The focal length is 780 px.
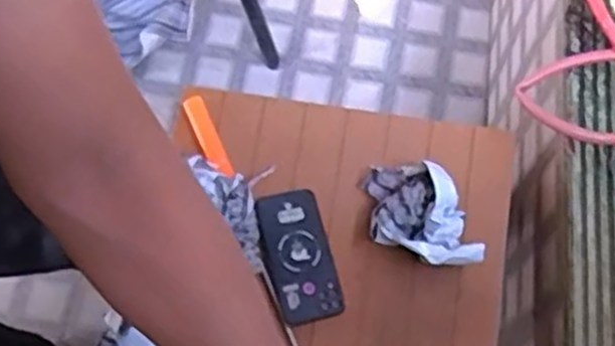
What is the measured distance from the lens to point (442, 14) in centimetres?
160.8

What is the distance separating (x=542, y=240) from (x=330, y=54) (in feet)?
2.355

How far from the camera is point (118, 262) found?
1.327 feet

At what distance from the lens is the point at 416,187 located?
3.095ft

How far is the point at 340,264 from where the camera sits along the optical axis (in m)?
0.978

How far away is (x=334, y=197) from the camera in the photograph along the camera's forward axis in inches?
39.71

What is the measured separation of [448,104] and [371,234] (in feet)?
2.178

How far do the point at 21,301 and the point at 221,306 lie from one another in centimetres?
113.7

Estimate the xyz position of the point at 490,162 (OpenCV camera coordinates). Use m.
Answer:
(0.242, -0.014, 1.025)

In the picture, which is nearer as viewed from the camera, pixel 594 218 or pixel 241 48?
pixel 594 218

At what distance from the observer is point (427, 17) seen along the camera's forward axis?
1.609 m

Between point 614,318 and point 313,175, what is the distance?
1.319ft

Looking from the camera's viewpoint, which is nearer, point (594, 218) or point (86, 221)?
point (86, 221)

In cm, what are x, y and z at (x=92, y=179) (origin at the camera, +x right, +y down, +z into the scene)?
(-10.4, 0.3, 37.7)

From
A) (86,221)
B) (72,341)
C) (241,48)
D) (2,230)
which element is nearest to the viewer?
(86,221)

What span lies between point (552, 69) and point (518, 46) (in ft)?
0.935

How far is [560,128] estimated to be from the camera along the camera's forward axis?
935mm

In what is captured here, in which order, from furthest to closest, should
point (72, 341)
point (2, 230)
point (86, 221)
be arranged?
point (72, 341) > point (2, 230) > point (86, 221)

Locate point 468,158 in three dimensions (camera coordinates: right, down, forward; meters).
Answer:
(0.214, -0.019, 1.033)

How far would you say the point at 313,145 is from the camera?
1033 mm

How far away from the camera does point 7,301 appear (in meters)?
1.434

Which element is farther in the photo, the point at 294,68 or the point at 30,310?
the point at 294,68

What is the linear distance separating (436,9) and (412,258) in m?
0.780
